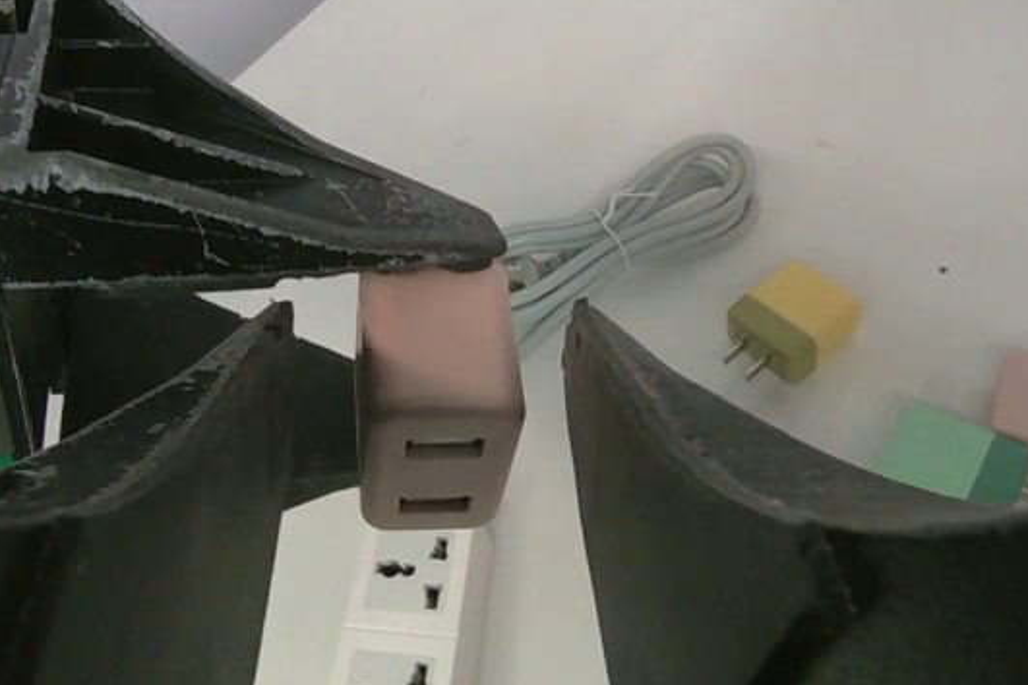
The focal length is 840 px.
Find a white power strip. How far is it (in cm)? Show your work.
Location: (413, 622)
Opposite edges: (349, 608), (484, 608)
Size in the image = 484 - 349 = 135 px
Real size: about 5.5 cm
Depth = focal length * real size / size in the image = 840 * 5.5 / 135 = 34.2 cm
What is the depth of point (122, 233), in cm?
12.3
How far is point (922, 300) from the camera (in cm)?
39.2
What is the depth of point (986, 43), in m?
0.492
